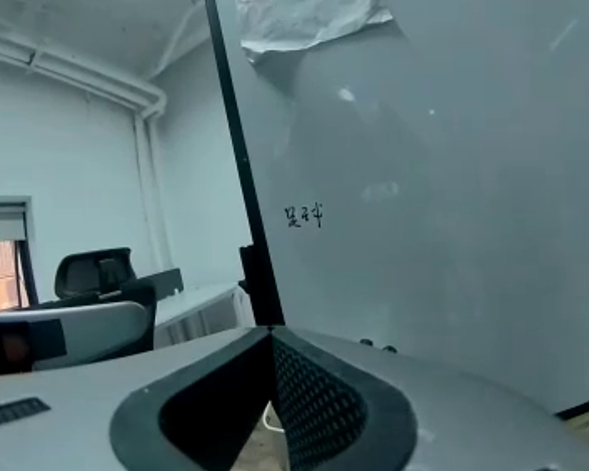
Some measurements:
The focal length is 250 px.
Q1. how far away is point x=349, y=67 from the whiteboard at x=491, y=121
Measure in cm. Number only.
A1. 17.0

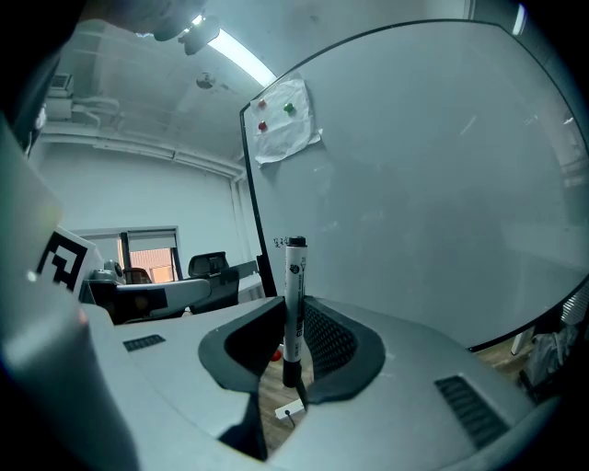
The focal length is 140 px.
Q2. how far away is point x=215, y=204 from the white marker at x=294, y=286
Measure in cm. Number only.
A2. 277.5

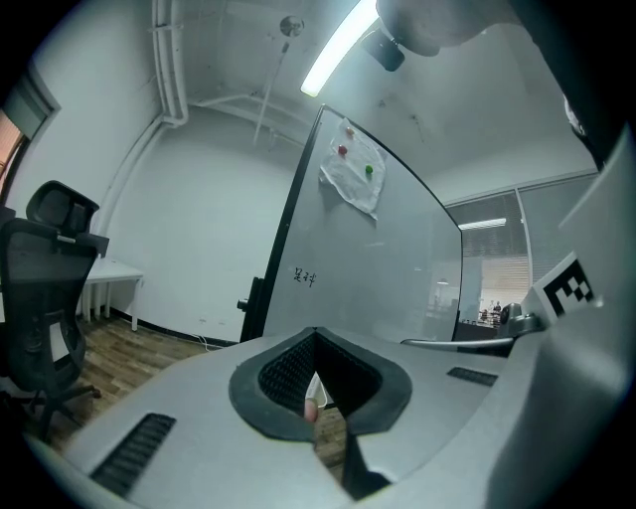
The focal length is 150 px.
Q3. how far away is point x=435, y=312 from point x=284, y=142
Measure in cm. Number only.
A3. 296.5

